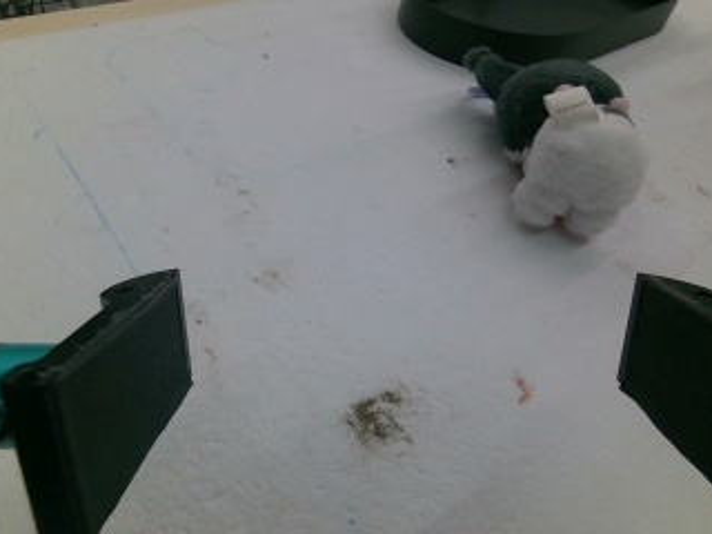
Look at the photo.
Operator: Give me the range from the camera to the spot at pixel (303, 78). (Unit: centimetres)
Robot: 31.2 cm
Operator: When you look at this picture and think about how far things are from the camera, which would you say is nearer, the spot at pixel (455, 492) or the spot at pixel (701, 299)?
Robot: the spot at pixel (701, 299)
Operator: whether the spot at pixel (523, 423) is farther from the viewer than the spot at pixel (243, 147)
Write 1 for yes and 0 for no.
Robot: 0
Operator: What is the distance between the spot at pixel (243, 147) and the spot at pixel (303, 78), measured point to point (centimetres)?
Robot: 8.6 cm
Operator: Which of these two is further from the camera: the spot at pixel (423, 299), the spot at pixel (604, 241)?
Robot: the spot at pixel (604, 241)
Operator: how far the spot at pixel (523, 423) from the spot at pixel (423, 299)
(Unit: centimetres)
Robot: 6.0 cm
